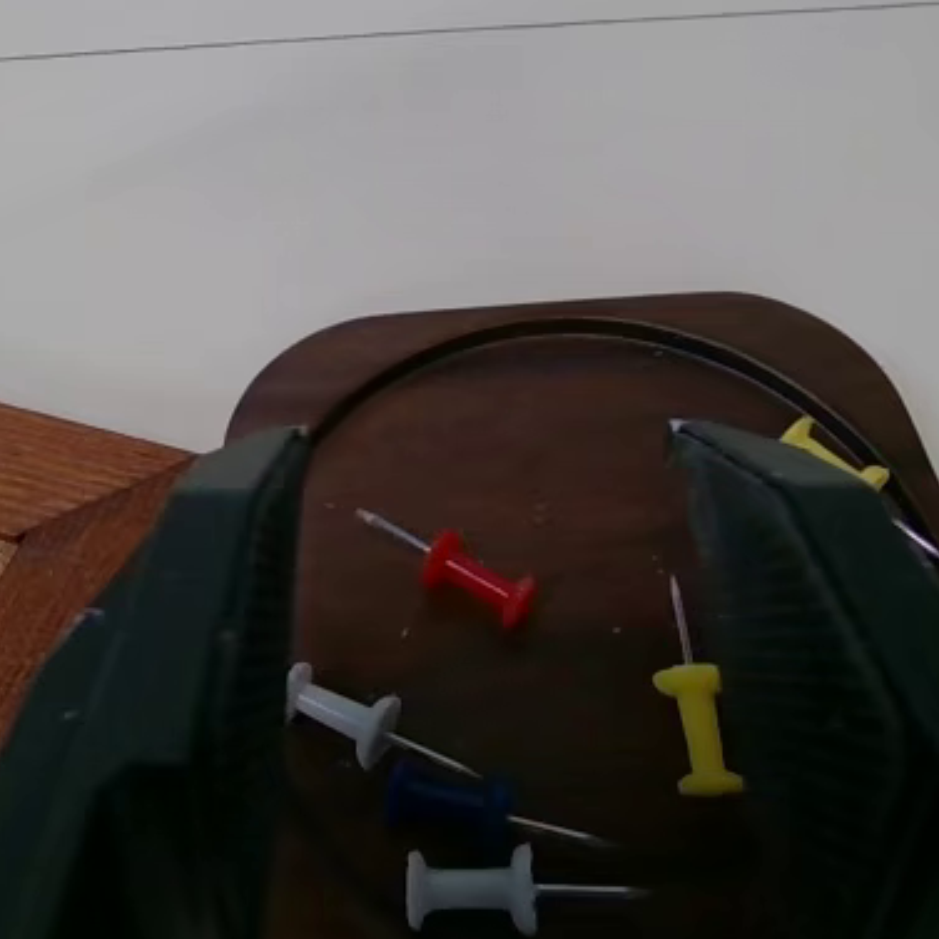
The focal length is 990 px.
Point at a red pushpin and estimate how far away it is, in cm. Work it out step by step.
Position in the image: (449, 566)
Edge pixels: (360, 511), (527, 611)
Span in the image = √((527 - 360)² + (611 - 511)²) = 195 px
Physical span ≈ 2.6 cm
Depth = focal length · physical span / span in the image = 990 · 2.6 / 195 = 13.2 cm
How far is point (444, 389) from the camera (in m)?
0.143
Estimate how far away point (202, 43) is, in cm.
21.3
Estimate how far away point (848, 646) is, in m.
0.065
